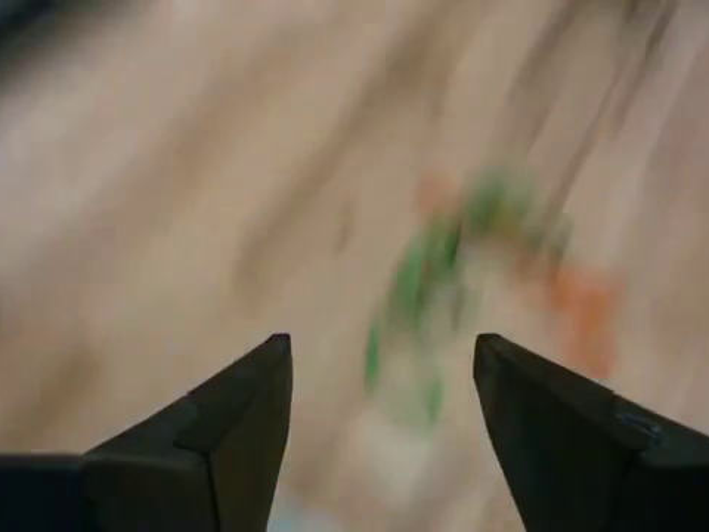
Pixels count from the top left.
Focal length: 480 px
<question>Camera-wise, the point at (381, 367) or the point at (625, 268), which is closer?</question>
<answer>The point at (381, 367), it seems.</answer>
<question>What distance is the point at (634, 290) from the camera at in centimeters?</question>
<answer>It's 35.7 centimeters away.</answer>
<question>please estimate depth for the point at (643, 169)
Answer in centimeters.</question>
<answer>I'd say 40.4 centimeters.</answer>
